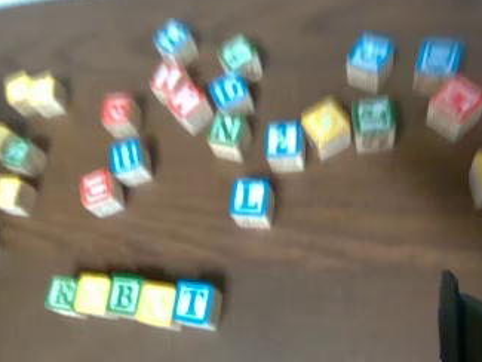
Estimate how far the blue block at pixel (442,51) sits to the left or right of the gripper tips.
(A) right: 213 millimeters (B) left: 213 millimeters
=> (A)
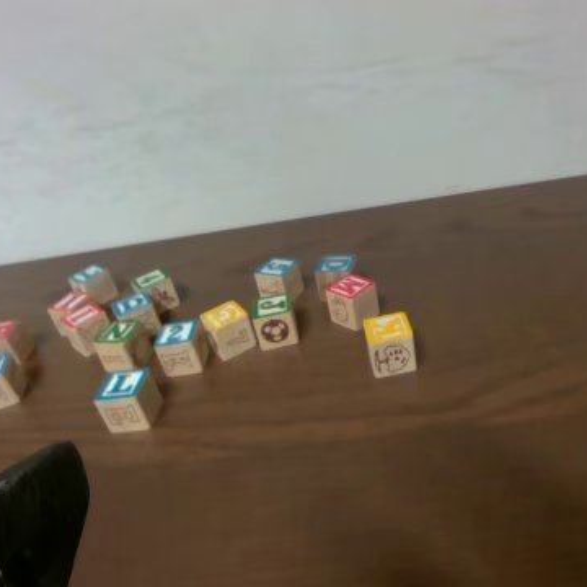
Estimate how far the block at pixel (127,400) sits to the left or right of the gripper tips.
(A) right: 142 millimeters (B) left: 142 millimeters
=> (B)
